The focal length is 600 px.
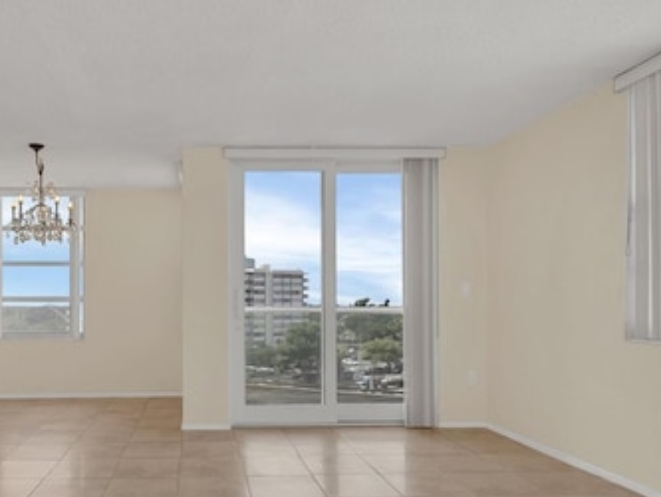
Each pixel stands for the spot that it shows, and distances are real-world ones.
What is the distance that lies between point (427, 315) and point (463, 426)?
1092mm

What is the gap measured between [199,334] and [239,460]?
1.40m

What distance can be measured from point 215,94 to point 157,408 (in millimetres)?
3823

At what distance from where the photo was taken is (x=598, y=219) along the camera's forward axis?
4514 millimetres

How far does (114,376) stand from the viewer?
7.06 meters

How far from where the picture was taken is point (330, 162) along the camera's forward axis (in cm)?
589

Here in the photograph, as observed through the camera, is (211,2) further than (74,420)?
No

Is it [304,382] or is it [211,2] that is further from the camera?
[304,382]

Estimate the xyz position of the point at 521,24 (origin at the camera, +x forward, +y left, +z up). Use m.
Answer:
(3.45, -0.93, 1.13)

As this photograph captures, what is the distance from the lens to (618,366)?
4262mm

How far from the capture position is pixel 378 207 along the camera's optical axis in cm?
602

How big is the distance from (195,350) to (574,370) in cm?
304

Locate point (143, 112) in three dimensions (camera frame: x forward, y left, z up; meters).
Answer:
(4.43, 1.41, 1.02)

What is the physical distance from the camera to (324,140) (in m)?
5.52

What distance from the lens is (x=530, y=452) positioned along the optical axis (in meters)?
5.02

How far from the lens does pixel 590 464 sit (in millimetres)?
4467

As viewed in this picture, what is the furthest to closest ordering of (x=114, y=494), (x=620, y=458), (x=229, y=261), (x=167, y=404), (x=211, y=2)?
(x=167, y=404) → (x=229, y=261) → (x=620, y=458) → (x=114, y=494) → (x=211, y=2)

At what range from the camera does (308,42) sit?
344 centimetres

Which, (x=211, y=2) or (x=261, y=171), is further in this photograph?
(x=261, y=171)

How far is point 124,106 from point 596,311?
3.58 m

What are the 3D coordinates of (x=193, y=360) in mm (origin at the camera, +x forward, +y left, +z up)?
(5386, 1274, -1042)

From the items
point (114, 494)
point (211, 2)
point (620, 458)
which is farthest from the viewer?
point (620, 458)

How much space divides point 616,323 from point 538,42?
1859mm
